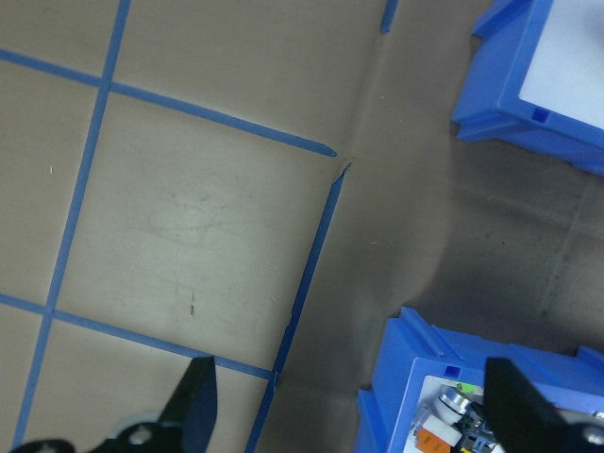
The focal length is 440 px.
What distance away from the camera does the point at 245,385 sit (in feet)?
1.46

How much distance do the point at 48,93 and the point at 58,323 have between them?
8.85 inches

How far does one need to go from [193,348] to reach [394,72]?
335 mm

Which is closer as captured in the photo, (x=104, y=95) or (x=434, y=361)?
(x=434, y=361)

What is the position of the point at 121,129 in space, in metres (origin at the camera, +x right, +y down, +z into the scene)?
(-0.177, -0.093, 0.418)

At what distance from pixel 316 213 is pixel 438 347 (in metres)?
0.17

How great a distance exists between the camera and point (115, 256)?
43.1cm

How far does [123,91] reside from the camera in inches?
16.31

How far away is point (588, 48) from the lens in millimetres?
389

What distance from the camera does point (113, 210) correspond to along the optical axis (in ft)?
1.40

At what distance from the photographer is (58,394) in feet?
1.46

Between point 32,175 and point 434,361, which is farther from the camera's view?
point 32,175

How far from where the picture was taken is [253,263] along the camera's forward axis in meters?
0.43

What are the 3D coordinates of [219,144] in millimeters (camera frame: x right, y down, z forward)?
(-83, -79, 420)

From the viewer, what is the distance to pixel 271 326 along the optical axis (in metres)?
0.44

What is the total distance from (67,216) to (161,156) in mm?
111

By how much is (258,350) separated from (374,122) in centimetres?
25.4

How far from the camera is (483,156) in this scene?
1.383 ft

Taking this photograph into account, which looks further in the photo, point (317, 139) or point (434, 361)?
point (317, 139)

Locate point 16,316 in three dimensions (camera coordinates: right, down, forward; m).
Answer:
(-0.291, 0.090, 0.437)

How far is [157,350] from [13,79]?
11.62 inches
